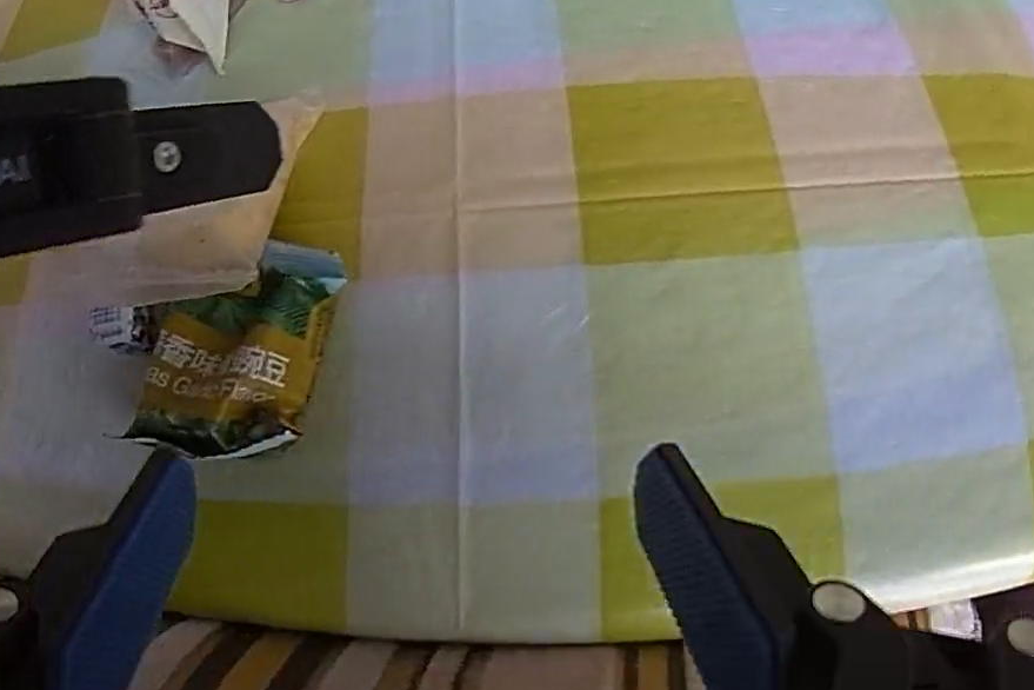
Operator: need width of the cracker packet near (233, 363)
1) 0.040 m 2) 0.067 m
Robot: 1
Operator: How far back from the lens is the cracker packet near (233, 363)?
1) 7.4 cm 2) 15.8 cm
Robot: 2
